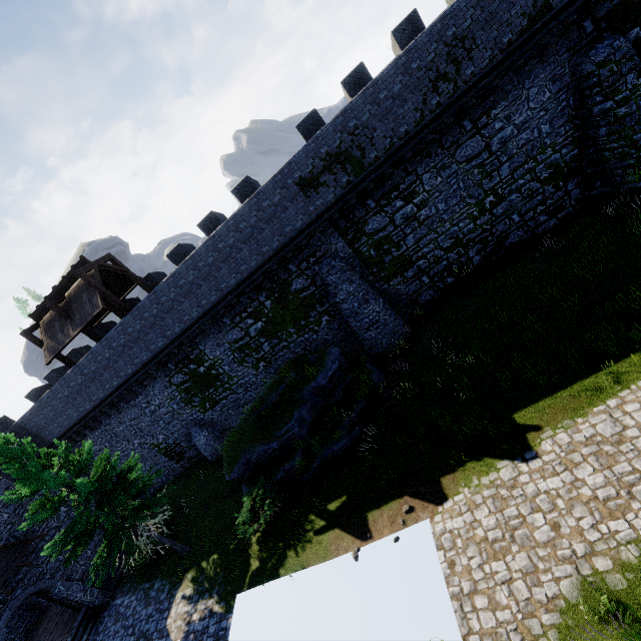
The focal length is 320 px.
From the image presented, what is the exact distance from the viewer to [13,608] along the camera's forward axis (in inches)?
619

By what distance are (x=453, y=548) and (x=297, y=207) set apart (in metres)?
13.7

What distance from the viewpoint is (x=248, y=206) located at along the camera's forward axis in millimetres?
14727

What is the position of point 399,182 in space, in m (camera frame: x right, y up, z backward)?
(3.61, 6.32, -14.72)

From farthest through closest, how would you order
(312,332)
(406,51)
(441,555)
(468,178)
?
(312,332), (468,178), (406,51), (441,555)

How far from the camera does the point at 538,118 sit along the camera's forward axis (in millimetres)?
13523

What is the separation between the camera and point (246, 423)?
1702 cm

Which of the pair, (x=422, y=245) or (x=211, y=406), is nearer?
(x=422, y=245)

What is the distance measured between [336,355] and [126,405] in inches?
591

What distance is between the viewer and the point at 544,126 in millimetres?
13672

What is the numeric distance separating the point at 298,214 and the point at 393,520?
12.8 meters

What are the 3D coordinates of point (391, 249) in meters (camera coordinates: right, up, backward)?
(3.58, 3.58, -16.23)

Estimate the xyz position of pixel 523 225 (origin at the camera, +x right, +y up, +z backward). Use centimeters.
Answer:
(993, 463, -1569)

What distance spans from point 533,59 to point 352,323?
1314 centimetres

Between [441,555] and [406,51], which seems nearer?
[441,555]

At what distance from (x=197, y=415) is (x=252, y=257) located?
40.1ft

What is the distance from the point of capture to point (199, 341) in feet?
61.8

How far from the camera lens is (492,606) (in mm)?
7426

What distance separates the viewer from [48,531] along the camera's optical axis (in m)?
18.4

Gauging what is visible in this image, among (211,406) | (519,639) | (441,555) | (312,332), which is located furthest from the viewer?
(211,406)

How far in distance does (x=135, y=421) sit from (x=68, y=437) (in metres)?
5.26

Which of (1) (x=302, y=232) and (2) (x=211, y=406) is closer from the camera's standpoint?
(1) (x=302, y=232)

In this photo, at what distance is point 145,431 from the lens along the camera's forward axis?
22453 mm
